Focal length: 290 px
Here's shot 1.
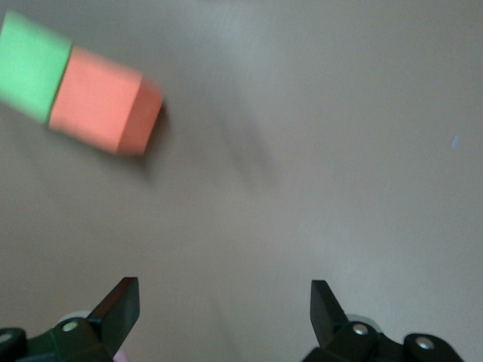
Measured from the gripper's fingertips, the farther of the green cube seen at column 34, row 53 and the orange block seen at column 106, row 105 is the green cube.
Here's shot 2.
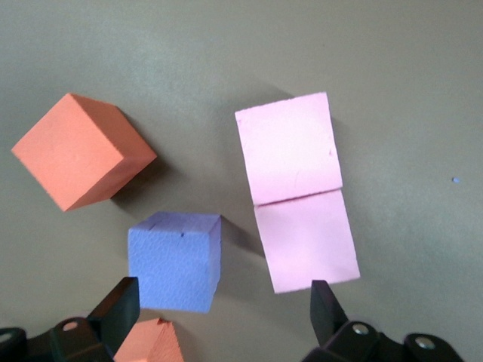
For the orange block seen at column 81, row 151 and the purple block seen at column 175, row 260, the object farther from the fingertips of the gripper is the orange block.
